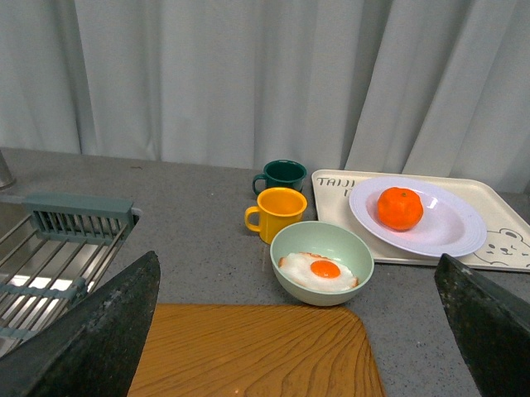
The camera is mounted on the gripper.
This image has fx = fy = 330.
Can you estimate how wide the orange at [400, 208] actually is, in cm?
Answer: 7.0
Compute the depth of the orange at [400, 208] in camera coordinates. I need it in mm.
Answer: 538
